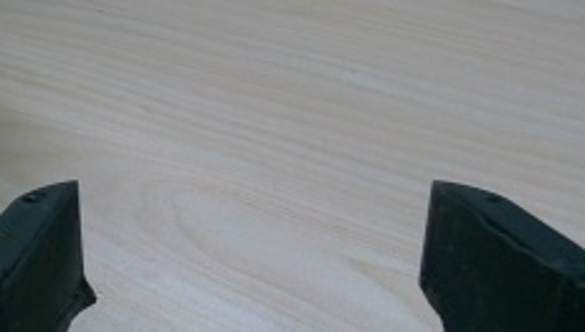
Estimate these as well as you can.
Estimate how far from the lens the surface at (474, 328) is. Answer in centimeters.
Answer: 9.1 centimeters
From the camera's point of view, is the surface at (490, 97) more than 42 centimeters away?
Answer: No
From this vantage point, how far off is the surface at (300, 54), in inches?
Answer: 11.3 inches
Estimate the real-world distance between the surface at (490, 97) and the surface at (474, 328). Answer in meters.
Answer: 0.201 meters
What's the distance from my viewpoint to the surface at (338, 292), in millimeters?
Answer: 184 millimeters
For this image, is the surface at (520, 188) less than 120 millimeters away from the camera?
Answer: No
